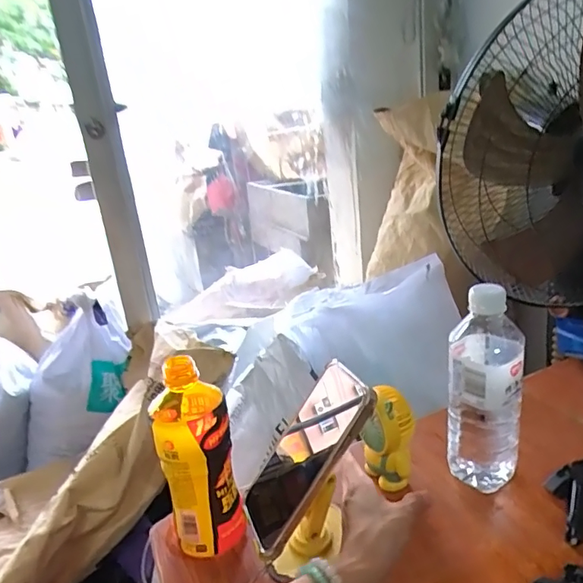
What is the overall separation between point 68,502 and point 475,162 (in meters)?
0.72

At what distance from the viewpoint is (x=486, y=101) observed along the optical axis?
576 millimetres

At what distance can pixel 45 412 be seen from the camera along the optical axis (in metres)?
1.13

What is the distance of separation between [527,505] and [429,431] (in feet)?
0.44

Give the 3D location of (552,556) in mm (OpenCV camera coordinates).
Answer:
(229, 233, 422)

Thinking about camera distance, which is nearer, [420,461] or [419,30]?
[420,461]

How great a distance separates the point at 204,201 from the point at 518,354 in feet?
7.70

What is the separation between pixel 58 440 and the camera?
111.9 cm

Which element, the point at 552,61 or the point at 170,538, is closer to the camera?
the point at 170,538

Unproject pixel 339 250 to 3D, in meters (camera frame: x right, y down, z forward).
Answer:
(0.178, -0.152, 1.784)

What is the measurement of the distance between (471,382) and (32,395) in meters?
1.05

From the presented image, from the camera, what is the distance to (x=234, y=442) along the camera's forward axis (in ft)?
2.18

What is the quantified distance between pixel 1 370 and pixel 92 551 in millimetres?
618

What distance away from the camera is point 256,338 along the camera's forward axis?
3.289 feet

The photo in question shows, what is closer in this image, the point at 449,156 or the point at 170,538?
the point at 170,538

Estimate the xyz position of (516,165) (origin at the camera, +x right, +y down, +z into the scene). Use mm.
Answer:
(272, -152, 585)

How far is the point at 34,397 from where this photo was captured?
3.754 ft

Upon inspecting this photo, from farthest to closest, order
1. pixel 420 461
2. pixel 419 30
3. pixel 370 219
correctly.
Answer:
pixel 370 219 → pixel 419 30 → pixel 420 461

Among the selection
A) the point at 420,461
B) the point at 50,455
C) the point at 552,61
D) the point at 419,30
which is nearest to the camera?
the point at 420,461

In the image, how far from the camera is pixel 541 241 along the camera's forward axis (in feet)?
2.12

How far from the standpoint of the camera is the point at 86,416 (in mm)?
1085

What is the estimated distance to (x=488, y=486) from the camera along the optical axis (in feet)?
1.66

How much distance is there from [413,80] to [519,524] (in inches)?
52.80
